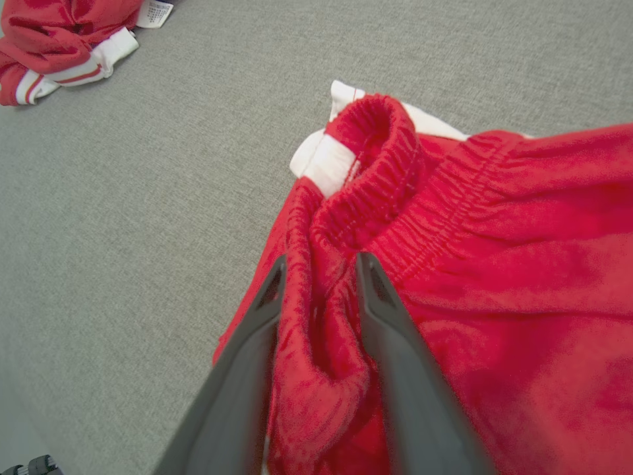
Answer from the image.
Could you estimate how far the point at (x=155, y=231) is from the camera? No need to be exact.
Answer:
I'd say 19 cm.
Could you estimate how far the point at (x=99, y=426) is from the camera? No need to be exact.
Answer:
I'd say 16 cm.
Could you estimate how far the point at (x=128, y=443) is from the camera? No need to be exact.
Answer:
I'd say 16 cm.
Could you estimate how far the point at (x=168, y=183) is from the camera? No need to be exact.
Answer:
I'd say 19 cm.
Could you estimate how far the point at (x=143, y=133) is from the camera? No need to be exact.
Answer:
I'd say 22 cm.
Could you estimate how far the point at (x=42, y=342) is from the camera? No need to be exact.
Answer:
I'd say 20 cm.
